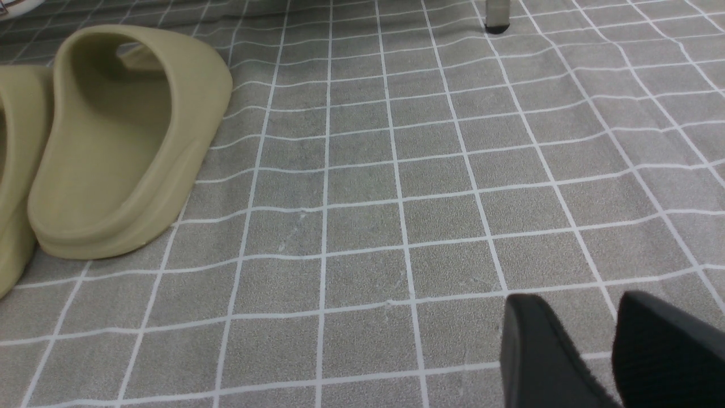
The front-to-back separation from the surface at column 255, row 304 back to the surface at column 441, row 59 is 7 inches.
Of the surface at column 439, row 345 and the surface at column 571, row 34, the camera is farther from the surface at column 571, row 34.
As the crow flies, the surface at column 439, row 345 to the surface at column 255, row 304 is 4 inches.
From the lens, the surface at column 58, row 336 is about 11 inches away.
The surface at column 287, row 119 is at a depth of 16 inches.
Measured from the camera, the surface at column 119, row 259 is 12 inches away.
